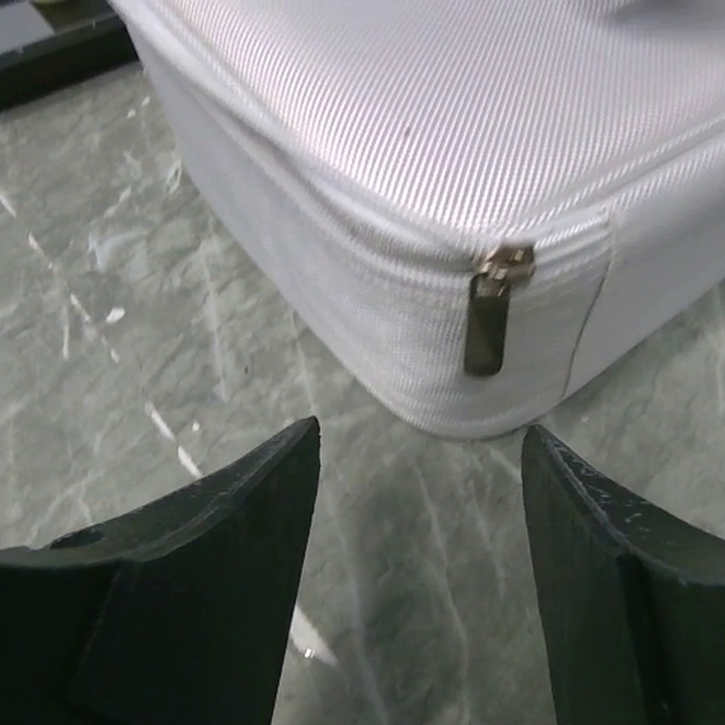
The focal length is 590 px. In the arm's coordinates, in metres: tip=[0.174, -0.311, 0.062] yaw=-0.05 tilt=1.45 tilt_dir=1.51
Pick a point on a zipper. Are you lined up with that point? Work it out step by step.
Zipper: pixel (508, 268)
Spot straight below the gripper: (416, 504)
Error right in the image ~ 0.017 m
Error up in the image ~ 0.020 m
Image right, in the arm's axes = (cos(yaw), sin(yaw)) = (cos(-0.05), sin(-0.05)) = (0.999, -0.050)
Image up, in the arm's axes = (-sin(yaw), cos(yaw)) = (0.050, 0.999)
Move = error right * image right + error up * image up = 0.017 * (0.999, -0.050) + 0.020 * (0.050, 0.999) = (0.018, 0.019) m
New position = tip + move = (0.174, -0.311) + (0.018, 0.019) = (0.192, -0.292) m
Length of the move = sqrt(0.018**2 + 0.019**2) = 0.026 m
Lined up (within 0.02 m)? 0.026 >= 0.02, so no
